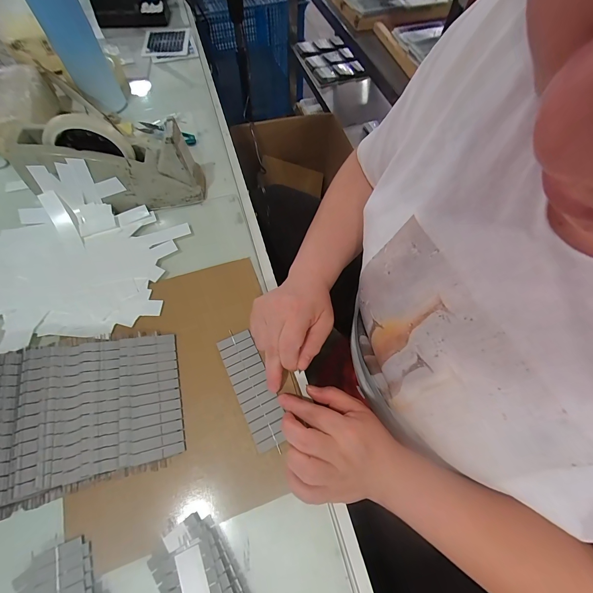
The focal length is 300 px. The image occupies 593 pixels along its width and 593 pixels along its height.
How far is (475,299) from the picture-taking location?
0.738 ft

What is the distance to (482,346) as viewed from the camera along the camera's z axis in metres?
0.223

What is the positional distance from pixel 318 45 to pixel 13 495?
5.301 feet

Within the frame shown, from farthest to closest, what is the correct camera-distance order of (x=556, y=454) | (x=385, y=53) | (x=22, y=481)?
1. (x=385, y=53)
2. (x=22, y=481)
3. (x=556, y=454)

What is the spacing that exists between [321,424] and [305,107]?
1.644 meters

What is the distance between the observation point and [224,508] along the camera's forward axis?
28.1 centimetres

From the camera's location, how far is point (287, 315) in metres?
0.305

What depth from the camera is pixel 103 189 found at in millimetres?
407

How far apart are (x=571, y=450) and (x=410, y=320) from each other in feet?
0.433

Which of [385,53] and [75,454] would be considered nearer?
[75,454]

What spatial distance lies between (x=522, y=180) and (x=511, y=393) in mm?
142

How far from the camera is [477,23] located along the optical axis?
215 mm

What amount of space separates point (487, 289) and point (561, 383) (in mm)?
71

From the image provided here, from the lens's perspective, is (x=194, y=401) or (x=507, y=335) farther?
(x=194, y=401)

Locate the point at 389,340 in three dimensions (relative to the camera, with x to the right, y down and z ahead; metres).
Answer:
(0.093, 0.044, 0.302)

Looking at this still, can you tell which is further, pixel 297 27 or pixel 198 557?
pixel 297 27

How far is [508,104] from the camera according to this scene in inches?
7.85

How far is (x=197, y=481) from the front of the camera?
0.946 ft

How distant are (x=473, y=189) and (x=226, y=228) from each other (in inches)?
12.52

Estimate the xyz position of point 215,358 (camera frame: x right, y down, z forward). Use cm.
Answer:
(-9.2, 7.1, 34.4)

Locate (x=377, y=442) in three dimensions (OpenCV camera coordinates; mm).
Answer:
(77, 140, 288)

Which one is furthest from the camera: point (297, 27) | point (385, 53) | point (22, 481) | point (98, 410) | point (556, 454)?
point (297, 27)

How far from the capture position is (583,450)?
0.593ft
